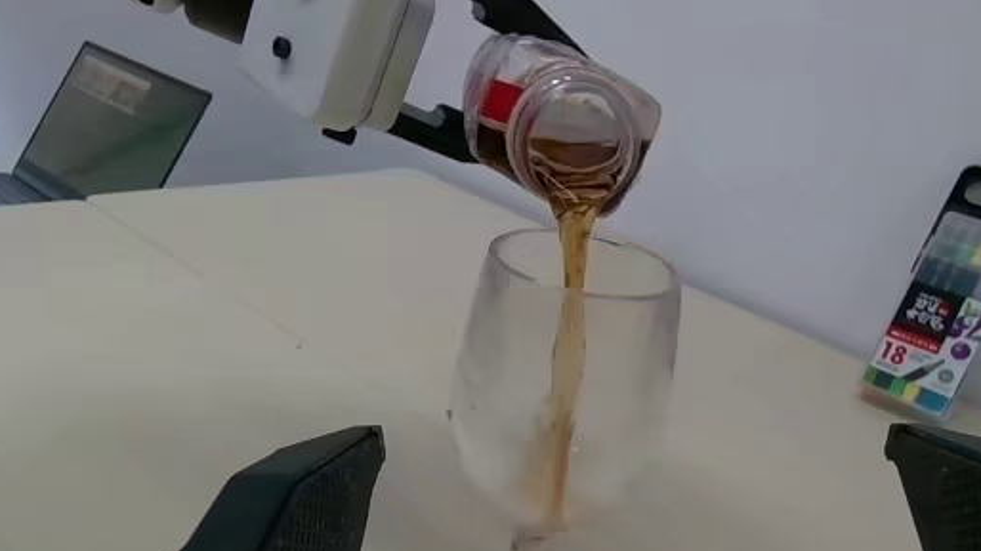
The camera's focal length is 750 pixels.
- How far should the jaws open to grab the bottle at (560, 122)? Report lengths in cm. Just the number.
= 3.8
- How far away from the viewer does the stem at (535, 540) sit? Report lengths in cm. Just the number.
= 25.2
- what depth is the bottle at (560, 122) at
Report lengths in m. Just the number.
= 0.209
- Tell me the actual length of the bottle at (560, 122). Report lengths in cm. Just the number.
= 6.1
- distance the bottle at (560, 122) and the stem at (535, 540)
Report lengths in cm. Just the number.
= 13.3
